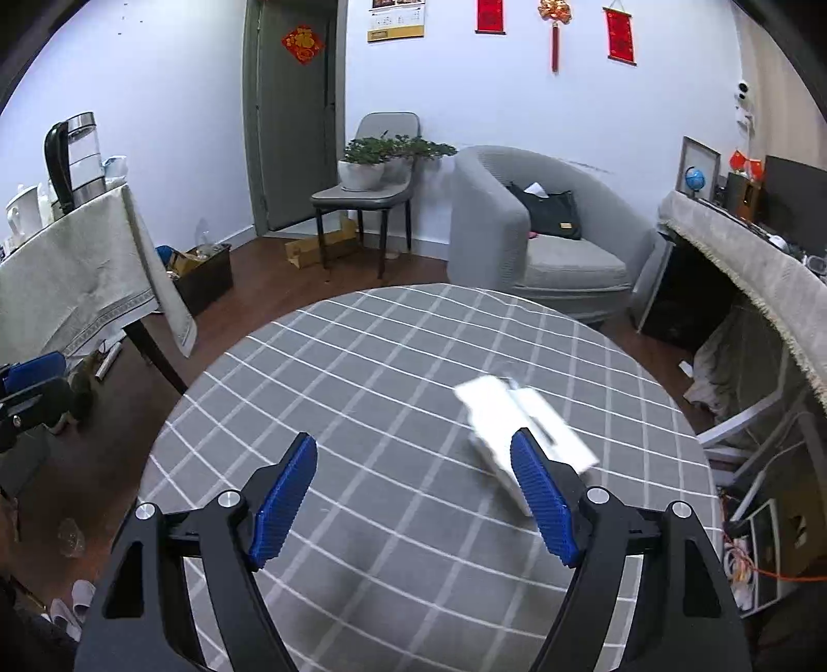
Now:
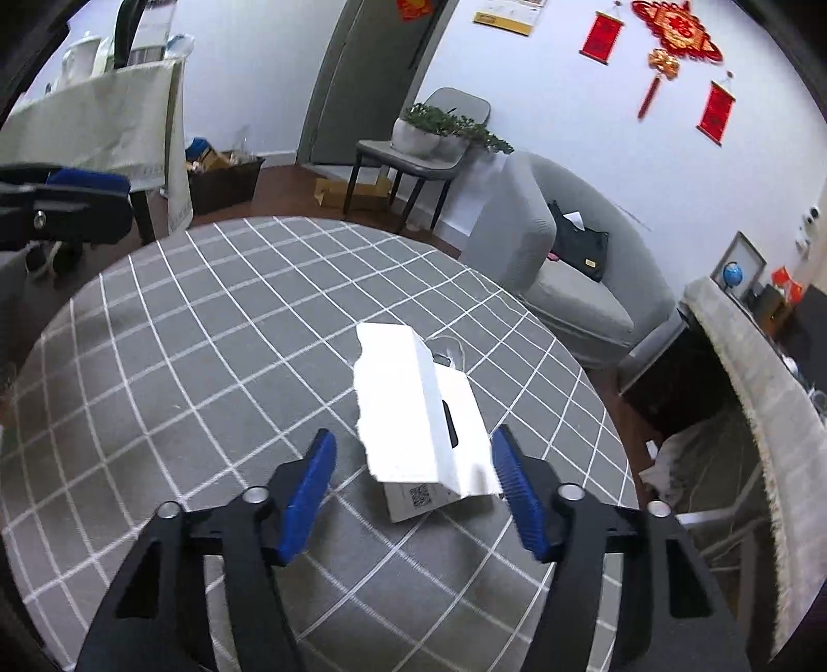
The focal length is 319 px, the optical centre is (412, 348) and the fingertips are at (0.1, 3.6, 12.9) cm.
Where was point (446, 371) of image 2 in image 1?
[523, 394]
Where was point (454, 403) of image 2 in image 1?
[538, 414]
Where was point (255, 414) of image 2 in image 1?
[392, 487]
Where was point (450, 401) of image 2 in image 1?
[535, 414]
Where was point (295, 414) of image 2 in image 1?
[424, 473]
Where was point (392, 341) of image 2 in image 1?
[487, 391]
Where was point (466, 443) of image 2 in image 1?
[563, 441]
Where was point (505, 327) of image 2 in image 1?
[535, 331]
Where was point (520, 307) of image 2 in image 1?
[536, 306]
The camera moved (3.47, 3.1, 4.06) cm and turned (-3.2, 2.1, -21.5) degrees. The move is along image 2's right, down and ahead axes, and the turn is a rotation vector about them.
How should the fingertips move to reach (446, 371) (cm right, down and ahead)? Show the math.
In image 1: (523, 394)
Lens distortion: too large to triangulate
Estimated depth ≈ 17.4 cm
Right of the camera = (x − centre x) × depth / focal length = (446 − 412) × 17.4 / 319 = 1.9 cm
Down from the camera = (y − centre y) × depth / focal length = (371 − 348) × 17.4 / 319 = 1.3 cm
From the fingertips = (right, down, depth) − fingertips = (1.9, 1.3, 17.4) − (0.1, 3.6, 12.9) = (1.8, -2.3, 4.5) cm
Between the fingers? no
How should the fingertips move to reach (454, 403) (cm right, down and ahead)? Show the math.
In image 1: (538, 414)
Lens distortion: too large to triangulate
Estimated depth ≈ 15.8 cm
Right of the camera = (x − centre x) × depth / focal length = (454 − 412) × 15.8 / 319 = 2.1 cm
Down from the camera = (y − centre y) × depth / focal length = (403 − 348) × 15.8 / 319 = 2.7 cm
From the fingertips = (right, down, depth) − fingertips = (2.1, 2.7, 15.8) − (0.1, 3.6, 12.9) = (2.0, -0.9, 2.9) cm
Between the fingers? no
